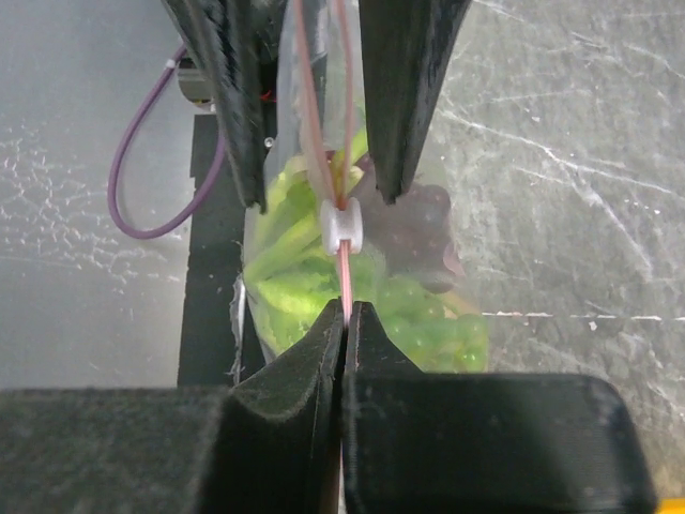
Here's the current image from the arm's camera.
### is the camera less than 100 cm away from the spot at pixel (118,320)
yep

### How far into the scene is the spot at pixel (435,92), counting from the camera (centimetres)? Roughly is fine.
10 cm

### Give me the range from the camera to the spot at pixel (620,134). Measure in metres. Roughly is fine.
0.44 m

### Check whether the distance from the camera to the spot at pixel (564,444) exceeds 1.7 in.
nope

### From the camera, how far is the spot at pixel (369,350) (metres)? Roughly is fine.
0.10 m

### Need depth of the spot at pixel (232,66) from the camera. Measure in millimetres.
86 mm

